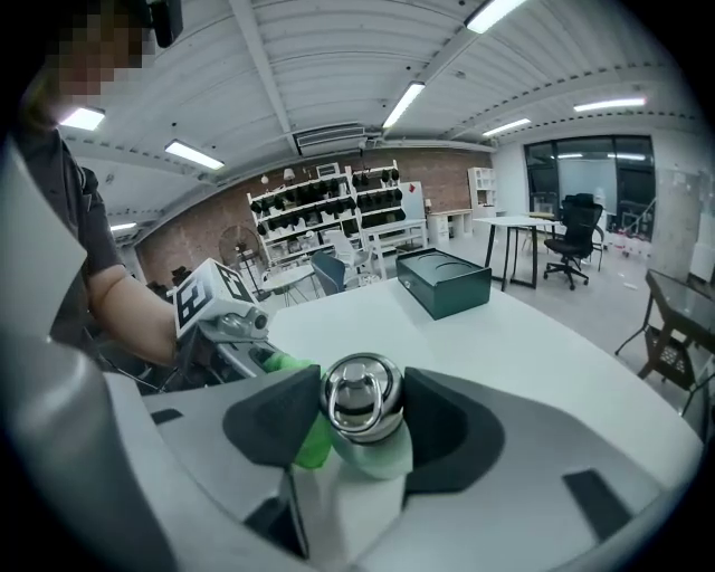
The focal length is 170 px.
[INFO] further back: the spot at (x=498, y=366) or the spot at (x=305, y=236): the spot at (x=305, y=236)
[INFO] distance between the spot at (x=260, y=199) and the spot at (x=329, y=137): 1.73 metres
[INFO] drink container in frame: true
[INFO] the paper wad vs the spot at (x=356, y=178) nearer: no paper wad visible
